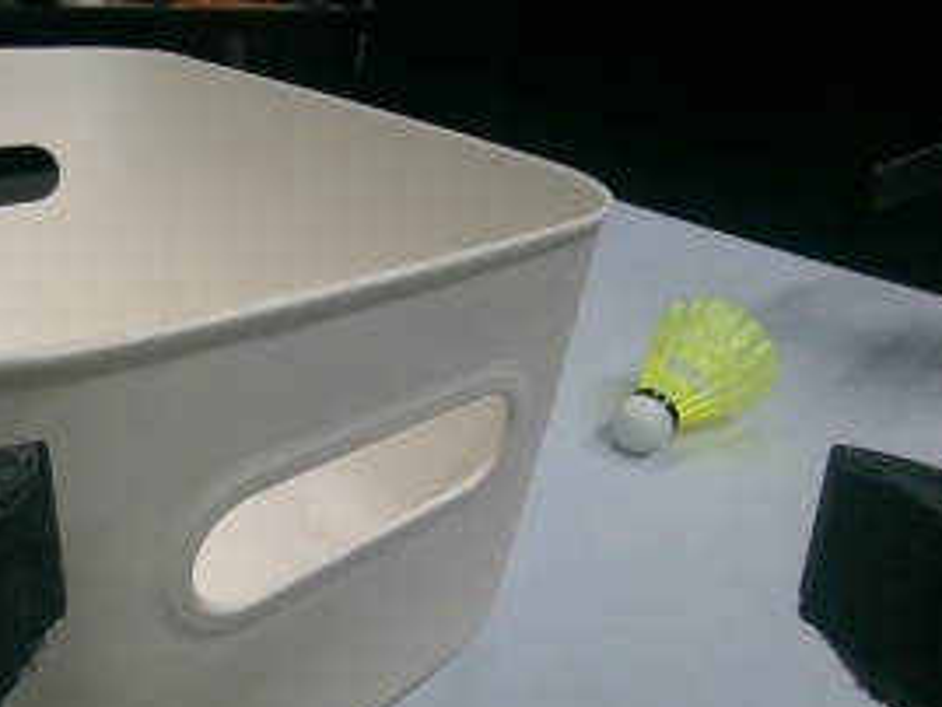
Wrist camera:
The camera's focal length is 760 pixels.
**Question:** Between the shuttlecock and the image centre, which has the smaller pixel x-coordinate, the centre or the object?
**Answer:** the centre

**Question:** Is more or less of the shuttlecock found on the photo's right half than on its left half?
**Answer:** more

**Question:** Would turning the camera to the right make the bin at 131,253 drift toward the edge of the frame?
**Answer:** yes

